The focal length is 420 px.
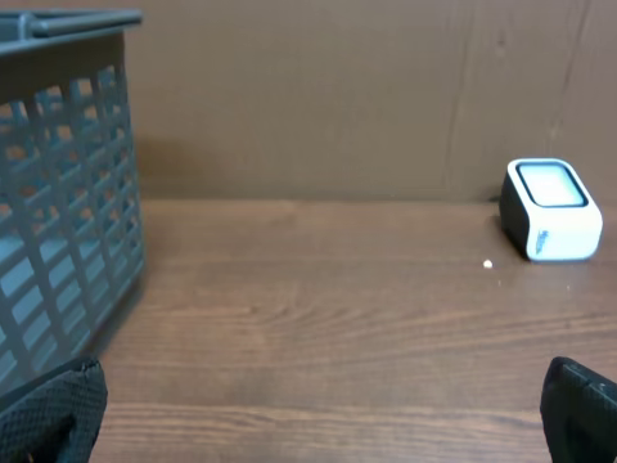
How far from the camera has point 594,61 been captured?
53.8 cm

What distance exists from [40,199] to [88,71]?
0.102 meters

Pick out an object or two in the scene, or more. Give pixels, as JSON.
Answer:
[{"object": "tall grey mesh basket", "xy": [9, 219]}]

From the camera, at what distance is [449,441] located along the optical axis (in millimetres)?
312

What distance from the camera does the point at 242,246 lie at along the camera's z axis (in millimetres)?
550

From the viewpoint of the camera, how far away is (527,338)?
0.400 m

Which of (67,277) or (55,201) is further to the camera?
(67,277)

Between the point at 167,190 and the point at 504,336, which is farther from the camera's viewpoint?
the point at 167,190

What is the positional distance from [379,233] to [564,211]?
22.5 centimetres

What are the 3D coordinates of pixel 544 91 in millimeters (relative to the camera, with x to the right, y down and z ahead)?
(323, -191, 561)

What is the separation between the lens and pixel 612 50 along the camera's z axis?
0.530 metres

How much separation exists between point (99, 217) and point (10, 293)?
10.4 cm

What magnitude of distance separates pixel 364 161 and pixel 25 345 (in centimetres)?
47.9

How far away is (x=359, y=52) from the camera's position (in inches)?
21.66

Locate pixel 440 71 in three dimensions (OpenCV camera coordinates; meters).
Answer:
(0.177, -0.215, 0.556)

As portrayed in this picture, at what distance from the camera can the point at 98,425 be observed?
0.294 feet

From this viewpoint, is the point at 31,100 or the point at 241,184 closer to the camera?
the point at 31,100

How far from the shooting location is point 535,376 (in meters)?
0.363
